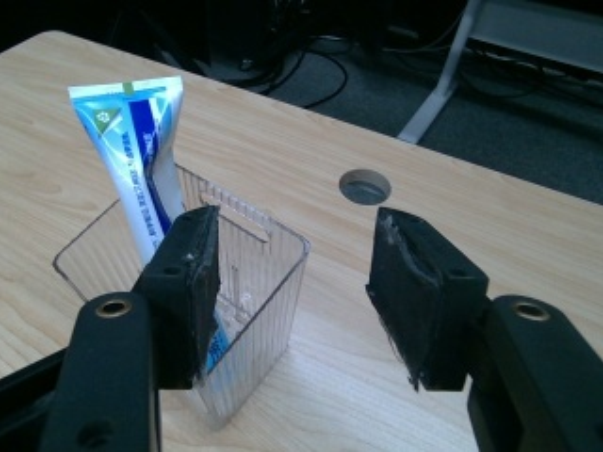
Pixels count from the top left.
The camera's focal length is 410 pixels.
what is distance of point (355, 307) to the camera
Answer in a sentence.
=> Measured from the camera, point (355, 307) is 317 mm away.
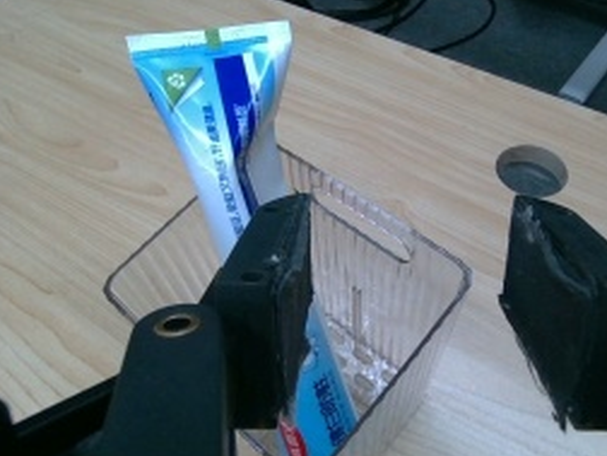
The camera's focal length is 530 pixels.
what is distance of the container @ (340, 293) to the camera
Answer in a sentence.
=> Measured from the camera, the container @ (340, 293) is 266 mm away.
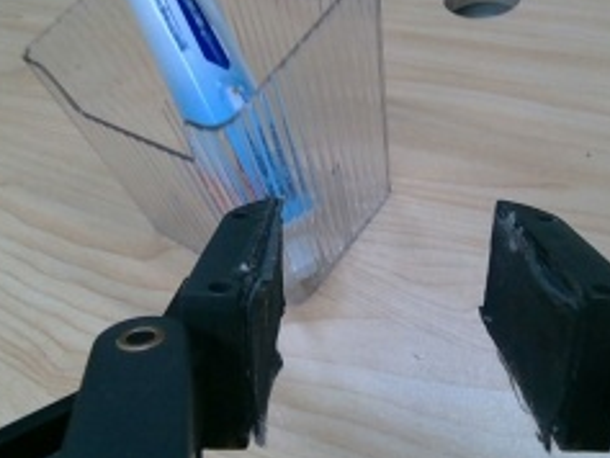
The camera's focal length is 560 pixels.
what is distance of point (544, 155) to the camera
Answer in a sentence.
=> Measured from the camera, point (544, 155) is 264 mm away.
